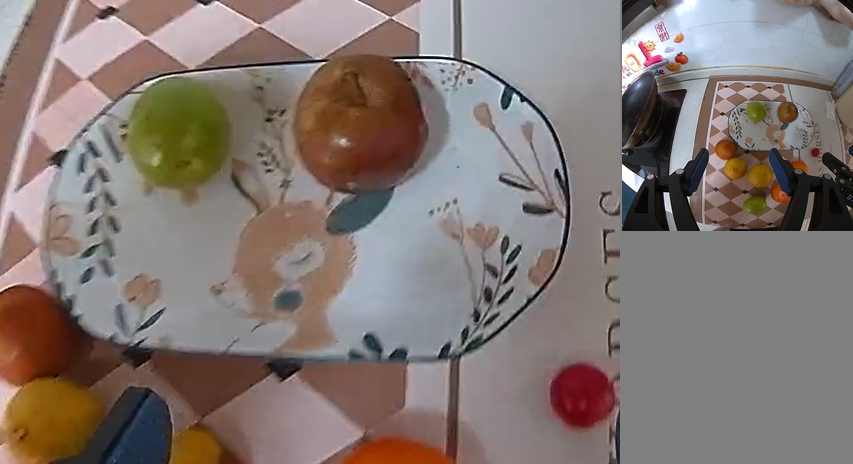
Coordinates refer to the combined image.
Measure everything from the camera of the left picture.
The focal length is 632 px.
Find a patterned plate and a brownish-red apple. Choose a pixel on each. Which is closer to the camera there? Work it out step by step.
Patterned plate: pixel (478, 247), depth ≈ 30.1 cm
Brownish-red apple: pixel (361, 122), depth ≈ 27.4 cm
Comparison: 27.4 < 30.1
Closer: brownish-red apple
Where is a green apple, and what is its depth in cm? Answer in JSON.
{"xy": [179, 132], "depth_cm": 29.2}
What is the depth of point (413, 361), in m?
0.265
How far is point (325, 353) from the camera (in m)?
0.273
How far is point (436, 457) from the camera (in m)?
0.245
